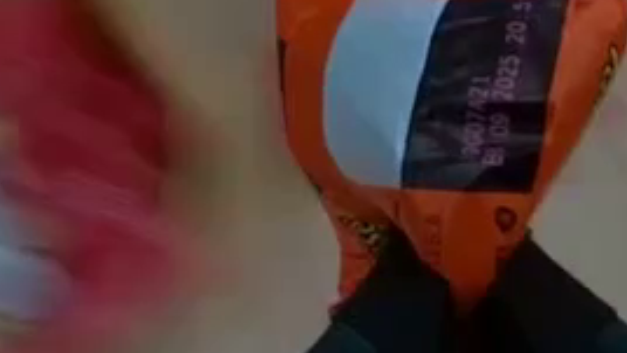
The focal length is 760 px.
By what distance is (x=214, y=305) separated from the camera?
207mm

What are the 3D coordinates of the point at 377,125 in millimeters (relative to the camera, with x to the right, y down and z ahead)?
(7, -6, 87)

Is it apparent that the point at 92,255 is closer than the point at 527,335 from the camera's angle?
No

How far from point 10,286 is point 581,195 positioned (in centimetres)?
14.3

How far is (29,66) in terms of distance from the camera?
162mm

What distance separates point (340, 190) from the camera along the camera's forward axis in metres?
0.092

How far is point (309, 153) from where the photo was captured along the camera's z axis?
9.3 cm

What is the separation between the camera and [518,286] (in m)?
0.081

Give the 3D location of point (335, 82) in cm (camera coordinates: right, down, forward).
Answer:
(0.3, -1.1, 9.0)

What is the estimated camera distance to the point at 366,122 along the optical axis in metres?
0.087

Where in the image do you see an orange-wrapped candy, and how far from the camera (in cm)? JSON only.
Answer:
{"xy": [455, 50], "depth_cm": 8.4}

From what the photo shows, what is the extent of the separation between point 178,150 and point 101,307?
34 mm

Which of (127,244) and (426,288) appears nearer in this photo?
(426,288)

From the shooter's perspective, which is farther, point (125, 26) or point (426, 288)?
point (125, 26)

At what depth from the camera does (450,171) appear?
0.270ft

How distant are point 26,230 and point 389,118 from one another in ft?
0.303

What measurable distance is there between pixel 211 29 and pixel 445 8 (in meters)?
0.148

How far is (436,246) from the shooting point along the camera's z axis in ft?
0.276
